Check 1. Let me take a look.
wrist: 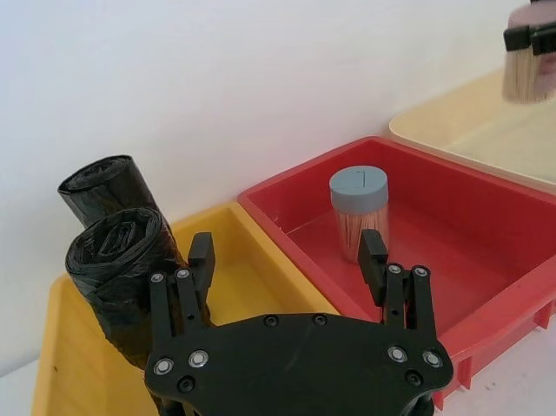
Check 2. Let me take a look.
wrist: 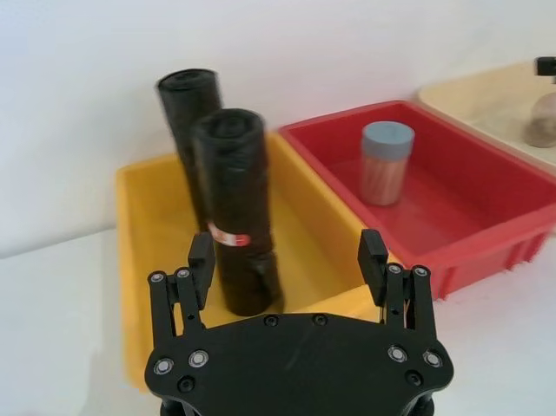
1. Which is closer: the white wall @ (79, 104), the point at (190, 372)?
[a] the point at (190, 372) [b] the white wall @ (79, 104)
a
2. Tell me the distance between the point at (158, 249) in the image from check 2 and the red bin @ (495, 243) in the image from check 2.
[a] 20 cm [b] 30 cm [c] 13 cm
b
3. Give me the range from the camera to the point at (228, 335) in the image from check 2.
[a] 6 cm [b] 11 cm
b
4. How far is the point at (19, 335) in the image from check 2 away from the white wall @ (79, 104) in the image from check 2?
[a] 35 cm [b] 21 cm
b
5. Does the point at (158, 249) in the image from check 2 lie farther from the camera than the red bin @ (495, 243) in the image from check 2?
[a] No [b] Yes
b
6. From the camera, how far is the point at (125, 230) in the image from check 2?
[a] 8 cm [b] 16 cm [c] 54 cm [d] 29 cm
d
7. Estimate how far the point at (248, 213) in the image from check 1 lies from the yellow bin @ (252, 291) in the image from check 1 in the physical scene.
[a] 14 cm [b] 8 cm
b
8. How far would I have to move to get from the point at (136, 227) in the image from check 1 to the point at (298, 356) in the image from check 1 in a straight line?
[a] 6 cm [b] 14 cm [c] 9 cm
c
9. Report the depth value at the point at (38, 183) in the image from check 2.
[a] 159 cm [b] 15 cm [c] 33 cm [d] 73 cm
c
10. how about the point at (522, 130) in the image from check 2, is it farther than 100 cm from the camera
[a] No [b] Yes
a
